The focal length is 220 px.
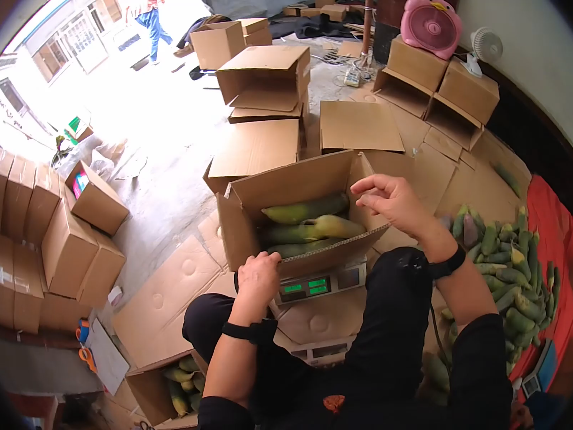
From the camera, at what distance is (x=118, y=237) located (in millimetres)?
1027

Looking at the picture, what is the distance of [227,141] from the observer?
1.12 metres

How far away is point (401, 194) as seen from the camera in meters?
0.28

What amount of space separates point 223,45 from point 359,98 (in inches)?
38.51

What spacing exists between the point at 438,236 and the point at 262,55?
93.0 cm

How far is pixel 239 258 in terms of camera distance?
459 mm

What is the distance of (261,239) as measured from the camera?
0.69 meters

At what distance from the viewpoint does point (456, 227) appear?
0.75 meters

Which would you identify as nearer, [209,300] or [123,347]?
[209,300]

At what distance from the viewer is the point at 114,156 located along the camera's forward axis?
126.7 centimetres

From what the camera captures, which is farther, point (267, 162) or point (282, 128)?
point (282, 128)

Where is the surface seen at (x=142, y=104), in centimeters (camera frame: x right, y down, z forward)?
(-136.8, -104.3, 157.0)

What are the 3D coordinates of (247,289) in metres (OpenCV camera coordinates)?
(-0.067, 0.125, 0.354)

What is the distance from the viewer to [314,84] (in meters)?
1.33

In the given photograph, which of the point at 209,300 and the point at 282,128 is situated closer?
the point at 209,300

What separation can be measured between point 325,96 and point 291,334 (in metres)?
1.31

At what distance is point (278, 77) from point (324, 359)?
3.710 feet

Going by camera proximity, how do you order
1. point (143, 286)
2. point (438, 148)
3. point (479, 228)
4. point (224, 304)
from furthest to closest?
point (438, 148) → point (143, 286) → point (479, 228) → point (224, 304)

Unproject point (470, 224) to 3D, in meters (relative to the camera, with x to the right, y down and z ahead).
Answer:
(0.773, 0.041, 0.690)

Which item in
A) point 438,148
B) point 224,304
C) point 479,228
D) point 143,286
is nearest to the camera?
point 224,304

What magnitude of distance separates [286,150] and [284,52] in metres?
0.45

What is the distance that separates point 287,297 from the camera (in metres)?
0.74

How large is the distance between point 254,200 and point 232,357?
0.43 metres
